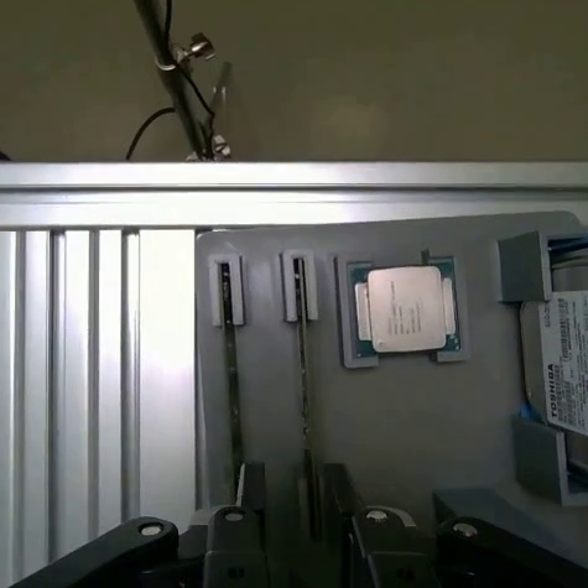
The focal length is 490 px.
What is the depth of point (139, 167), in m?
0.266
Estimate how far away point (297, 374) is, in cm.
25.5
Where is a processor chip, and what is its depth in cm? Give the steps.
Location: (404, 296)
Endpoints: (407, 266), (413, 350)
Size in pixels = √((413 - 407)² + (350 - 266)²) = 84 px
True size ≈ 4.2 cm
Depth = focal length · true size / size in pixels = 490 · 4.2 / 84 = 24.5 cm
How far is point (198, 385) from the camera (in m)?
0.264
